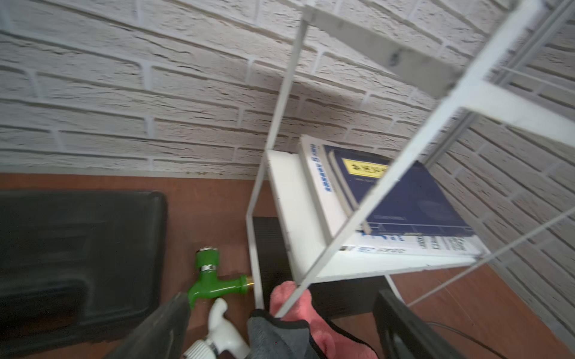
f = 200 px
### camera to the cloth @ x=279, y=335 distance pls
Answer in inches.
Close to 8.1 in.

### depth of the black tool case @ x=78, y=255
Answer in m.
I'd estimate 0.233 m.

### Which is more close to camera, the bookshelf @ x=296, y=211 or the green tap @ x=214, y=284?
The closer one is the bookshelf.

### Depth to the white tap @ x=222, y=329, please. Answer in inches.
Depth: 10.4 in.

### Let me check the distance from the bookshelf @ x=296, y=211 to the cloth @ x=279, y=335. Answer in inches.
About 4.8 in apart.

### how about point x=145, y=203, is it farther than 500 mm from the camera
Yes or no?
no

